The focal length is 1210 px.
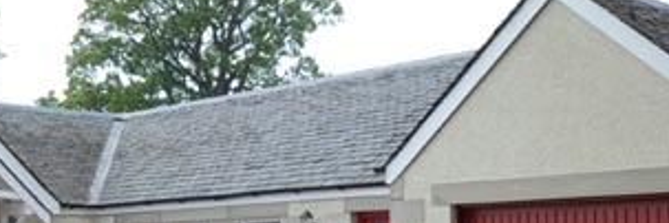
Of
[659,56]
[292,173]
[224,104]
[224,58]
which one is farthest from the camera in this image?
[224,58]

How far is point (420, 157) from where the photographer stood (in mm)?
11903

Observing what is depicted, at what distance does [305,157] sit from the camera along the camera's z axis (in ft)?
53.4

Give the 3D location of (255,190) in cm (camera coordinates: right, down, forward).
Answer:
(-107, 106, 1606)

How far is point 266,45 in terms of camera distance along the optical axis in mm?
40653

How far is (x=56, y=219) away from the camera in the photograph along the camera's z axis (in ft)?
59.9

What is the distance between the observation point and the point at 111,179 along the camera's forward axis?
1926 cm

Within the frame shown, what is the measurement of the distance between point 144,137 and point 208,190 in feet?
13.0

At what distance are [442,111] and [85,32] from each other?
3144 cm

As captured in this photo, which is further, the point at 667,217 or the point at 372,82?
the point at 372,82

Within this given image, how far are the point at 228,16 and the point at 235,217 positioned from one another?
24.9m

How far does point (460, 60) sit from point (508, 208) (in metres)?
5.82

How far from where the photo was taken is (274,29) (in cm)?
4092

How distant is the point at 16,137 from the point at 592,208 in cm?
1182

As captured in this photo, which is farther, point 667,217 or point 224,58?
point 224,58

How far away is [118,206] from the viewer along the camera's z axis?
18145 mm

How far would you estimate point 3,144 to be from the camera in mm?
17195

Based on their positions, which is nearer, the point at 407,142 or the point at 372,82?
the point at 407,142

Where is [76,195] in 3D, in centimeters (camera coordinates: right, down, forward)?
(-404, 131, 1859)

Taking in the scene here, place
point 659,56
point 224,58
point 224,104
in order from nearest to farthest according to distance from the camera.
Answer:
1. point 659,56
2. point 224,104
3. point 224,58

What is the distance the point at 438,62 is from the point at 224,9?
24.4 metres

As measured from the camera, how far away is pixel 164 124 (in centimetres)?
2063

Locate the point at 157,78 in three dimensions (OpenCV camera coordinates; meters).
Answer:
(-5.96, -1.12, 40.39)
